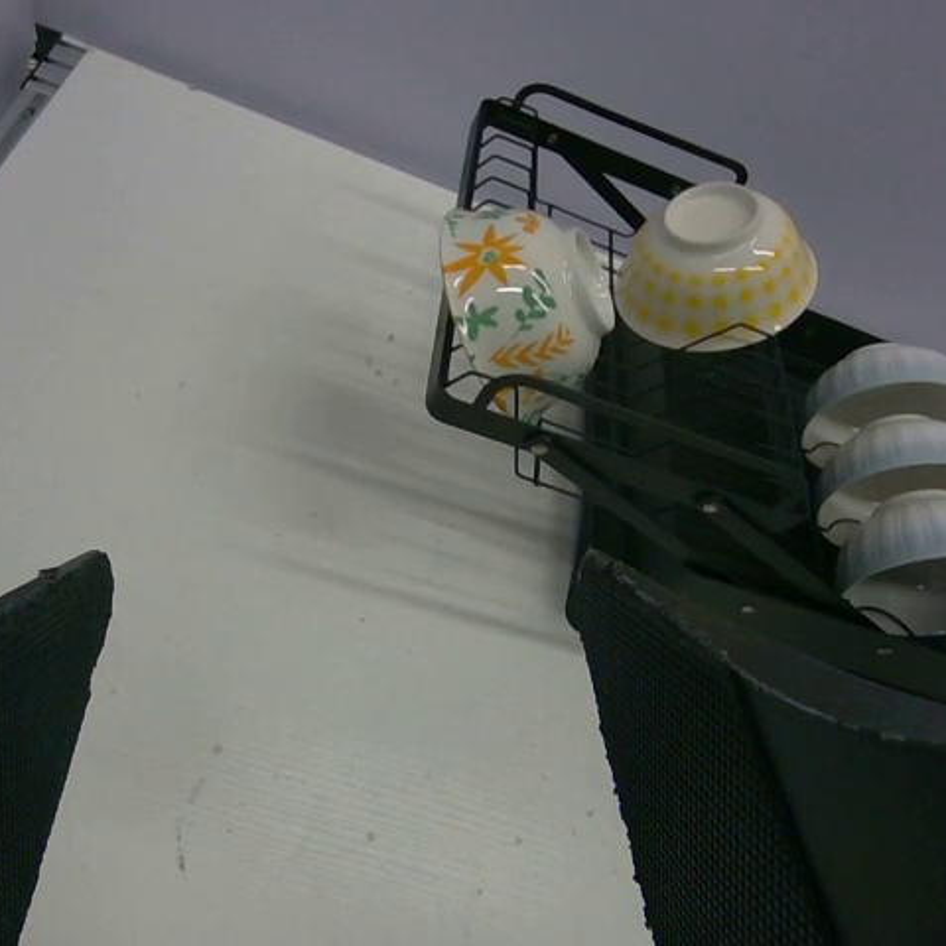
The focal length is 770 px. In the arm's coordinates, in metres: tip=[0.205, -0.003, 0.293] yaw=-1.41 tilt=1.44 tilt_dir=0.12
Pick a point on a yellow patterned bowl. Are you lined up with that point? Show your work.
Yellow patterned bowl: pixel (716, 274)
Spot straight below the gripper: (178, 842)
Gap right in the picture: about 0.245 m
Gap up in the picture: about 0.281 m
Picture right, in the arm's axes = (cos(yaw), sin(yaw)) = (cos(-1.41), sin(-1.41)) = (0.160, -0.987)
Picture up, in the arm's axes = (-sin(yaw), cos(yaw)) = (0.987, 0.160)
Move = gap right * picture right + gap up * picture up = 0.245 * (0.160, -0.987) + 0.281 * (0.987, 0.160) = (0.317, -0.197) m
New position = tip + move = (0.205, -0.003) + (0.317, -0.197) = (0.522, -0.200) m
Length of the move = sqrt(0.317^2 + (-0.197)^2) = 0.373 m
Lined up (within 0.02 m)? 0.373 >= 0.02, so no
